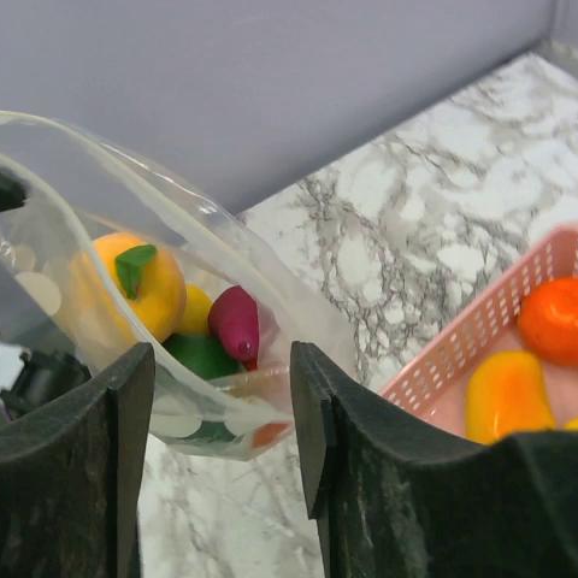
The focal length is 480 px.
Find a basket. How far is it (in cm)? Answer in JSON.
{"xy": [430, 385], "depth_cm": 43.5}
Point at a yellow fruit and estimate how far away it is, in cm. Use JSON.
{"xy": [508, 402], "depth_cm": 37.9}
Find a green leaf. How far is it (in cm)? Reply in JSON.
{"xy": [130, 261], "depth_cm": 26.2}
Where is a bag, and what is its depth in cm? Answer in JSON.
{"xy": [93, 310], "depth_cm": 23.0}
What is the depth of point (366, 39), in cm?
63.3
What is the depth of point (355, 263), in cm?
59.8
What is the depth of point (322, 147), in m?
0.74
